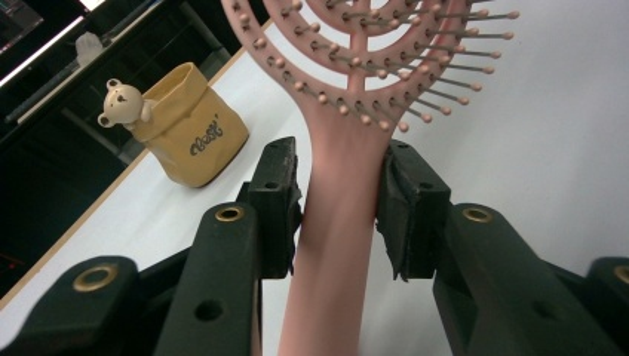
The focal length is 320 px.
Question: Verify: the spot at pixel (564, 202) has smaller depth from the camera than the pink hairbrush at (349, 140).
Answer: no

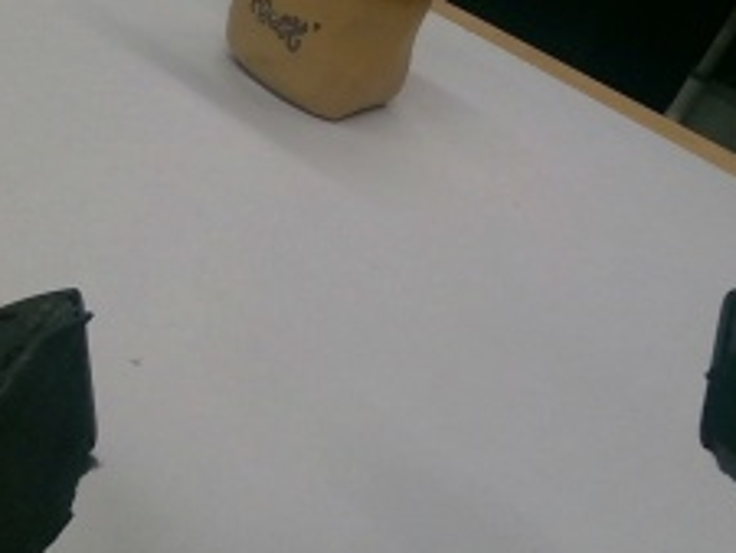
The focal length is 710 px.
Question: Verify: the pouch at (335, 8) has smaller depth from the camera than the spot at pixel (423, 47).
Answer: yes

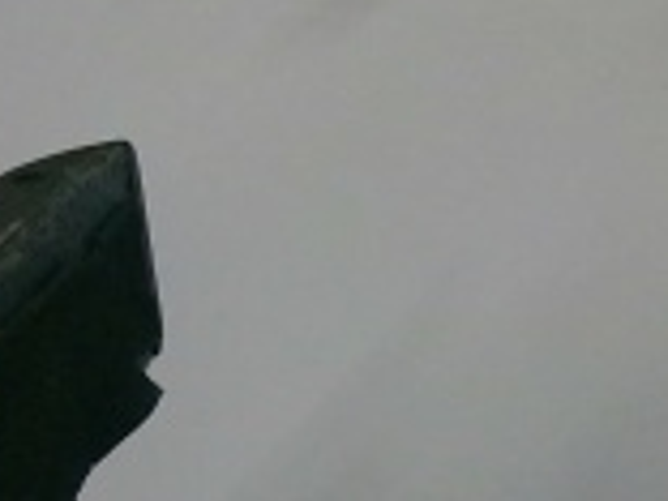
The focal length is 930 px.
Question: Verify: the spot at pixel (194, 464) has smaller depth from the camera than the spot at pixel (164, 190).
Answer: yes

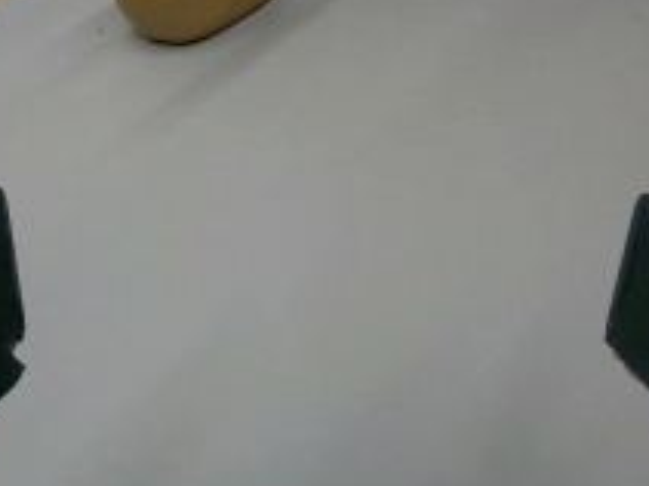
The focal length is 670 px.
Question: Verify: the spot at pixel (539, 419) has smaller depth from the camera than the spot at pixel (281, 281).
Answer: yes

